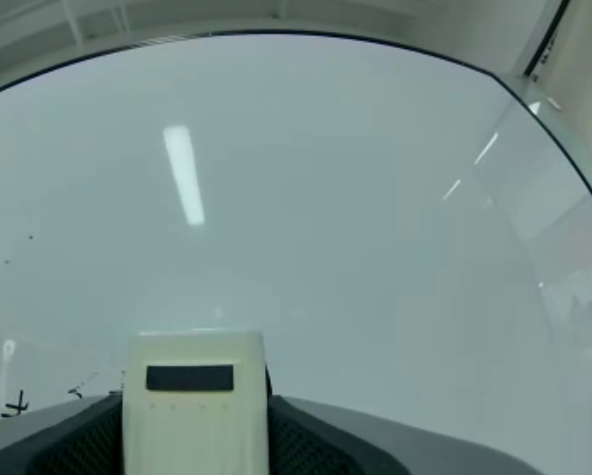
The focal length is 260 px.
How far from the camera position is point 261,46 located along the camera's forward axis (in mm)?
311

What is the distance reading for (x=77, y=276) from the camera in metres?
0.105

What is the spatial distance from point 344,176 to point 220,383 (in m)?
0.152

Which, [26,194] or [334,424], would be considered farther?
[26,194]

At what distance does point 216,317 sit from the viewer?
11.4cm

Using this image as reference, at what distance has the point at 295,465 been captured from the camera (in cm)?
7.0

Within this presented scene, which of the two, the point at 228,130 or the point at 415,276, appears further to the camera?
the point at 228,130

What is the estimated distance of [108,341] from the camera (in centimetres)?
9.3

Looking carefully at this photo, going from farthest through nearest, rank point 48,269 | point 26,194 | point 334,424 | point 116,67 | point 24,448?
point 116,67, point 26,194, point 48,269, point 334,424, point 24,448

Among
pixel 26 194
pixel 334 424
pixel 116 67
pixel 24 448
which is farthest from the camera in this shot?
pixel 116 67

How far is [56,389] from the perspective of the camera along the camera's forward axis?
72 mm

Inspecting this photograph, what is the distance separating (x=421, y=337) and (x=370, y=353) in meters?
0.032

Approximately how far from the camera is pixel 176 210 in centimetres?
14.3

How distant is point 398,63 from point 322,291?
0.380m

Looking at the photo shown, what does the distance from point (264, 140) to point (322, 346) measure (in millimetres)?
149

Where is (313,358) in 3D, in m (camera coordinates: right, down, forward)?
(0.011, 0.055, 0.115)

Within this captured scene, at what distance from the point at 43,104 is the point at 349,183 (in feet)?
1.131

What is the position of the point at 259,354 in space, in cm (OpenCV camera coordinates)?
(-1.3, 4.8, 9.9)

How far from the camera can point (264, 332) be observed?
0.116 metres

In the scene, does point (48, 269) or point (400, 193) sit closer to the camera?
point (48, 269)

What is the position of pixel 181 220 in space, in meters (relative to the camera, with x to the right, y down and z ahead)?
(-0.065, -0.011, 0.139)

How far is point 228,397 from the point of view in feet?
0.282

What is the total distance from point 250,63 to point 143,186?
0.705 ft
